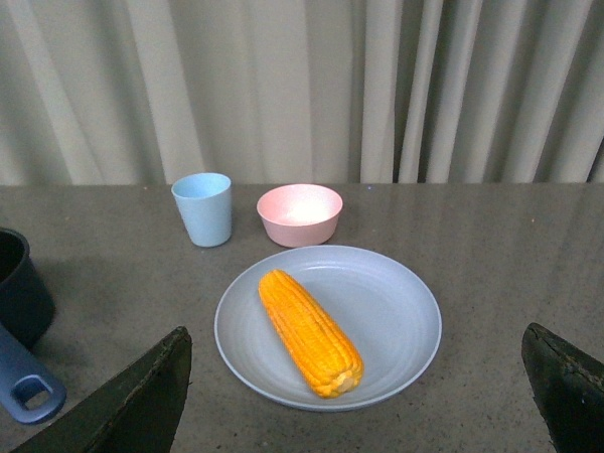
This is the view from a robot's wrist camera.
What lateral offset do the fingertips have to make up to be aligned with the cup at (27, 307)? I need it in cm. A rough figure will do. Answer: 30 to the left
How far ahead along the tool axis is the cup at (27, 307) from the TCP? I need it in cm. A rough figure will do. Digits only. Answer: 24
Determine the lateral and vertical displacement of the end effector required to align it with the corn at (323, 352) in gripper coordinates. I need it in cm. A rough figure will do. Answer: 1 to the left, then 18 down
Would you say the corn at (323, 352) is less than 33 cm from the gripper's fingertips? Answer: Yes.
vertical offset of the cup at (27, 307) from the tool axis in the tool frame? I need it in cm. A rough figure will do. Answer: 18 down
